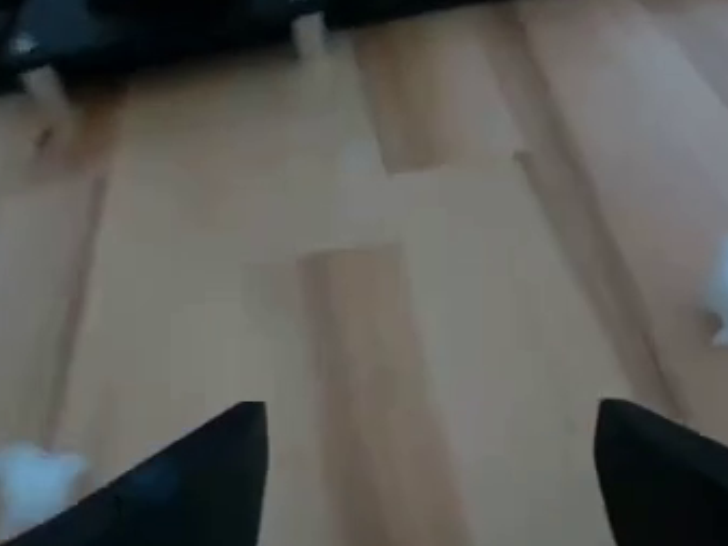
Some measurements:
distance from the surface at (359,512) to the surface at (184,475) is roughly 0.079 m
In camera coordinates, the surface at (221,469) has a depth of 0.082 m.
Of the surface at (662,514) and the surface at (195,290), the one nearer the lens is the surface at (662,514).
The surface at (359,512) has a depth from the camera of 0.149 m.
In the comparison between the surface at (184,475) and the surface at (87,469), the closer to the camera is the surface at (184,475).
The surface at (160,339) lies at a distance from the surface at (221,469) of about 0.115 m.
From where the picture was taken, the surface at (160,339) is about 0.191 m away.
